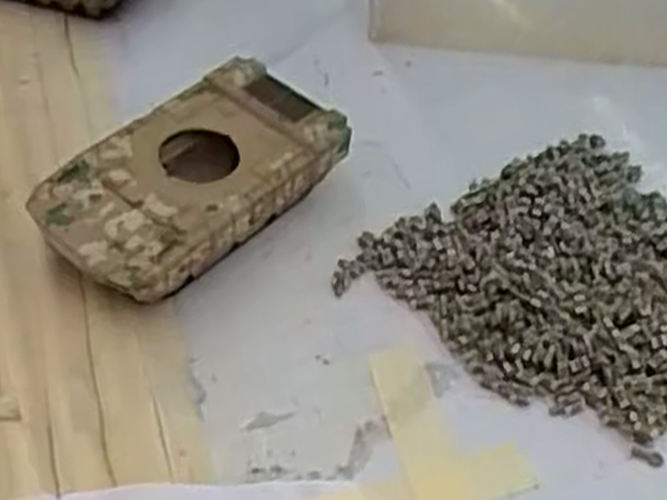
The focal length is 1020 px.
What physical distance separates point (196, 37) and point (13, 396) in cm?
18.4

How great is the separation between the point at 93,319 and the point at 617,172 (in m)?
0.175

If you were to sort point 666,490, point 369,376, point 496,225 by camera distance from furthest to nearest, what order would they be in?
point 496,225 → point 369,376 → point 666,490

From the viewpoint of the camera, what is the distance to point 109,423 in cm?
26.3

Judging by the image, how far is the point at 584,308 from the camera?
0.931 feet

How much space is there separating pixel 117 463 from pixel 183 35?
20.0 cm

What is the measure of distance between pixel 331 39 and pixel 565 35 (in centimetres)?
10.9

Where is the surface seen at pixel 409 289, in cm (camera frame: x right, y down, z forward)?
(2.2, 1.2, 30.1)

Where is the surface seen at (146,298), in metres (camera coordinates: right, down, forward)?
(-0.053, 0.014, 0.284)

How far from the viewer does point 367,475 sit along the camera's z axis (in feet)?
0.847

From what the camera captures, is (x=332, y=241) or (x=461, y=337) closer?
(x=461, y=337)

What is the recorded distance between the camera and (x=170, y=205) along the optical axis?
0.293 m

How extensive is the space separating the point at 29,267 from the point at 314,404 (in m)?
0.097

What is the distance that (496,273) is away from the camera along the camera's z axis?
0.291 m

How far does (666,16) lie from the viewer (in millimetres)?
444

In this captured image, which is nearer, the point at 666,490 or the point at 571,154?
the point at 666,490

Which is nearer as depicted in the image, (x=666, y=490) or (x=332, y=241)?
(x=666, y=490)

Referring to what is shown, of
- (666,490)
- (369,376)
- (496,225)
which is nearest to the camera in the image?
(666,490)

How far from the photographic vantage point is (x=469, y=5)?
1.417 feet

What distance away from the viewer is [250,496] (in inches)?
9.96

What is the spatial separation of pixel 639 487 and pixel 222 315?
0.124 meters

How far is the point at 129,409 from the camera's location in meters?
0.267

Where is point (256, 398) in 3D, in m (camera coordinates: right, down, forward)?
(-0.021, 0.040, 0.274)
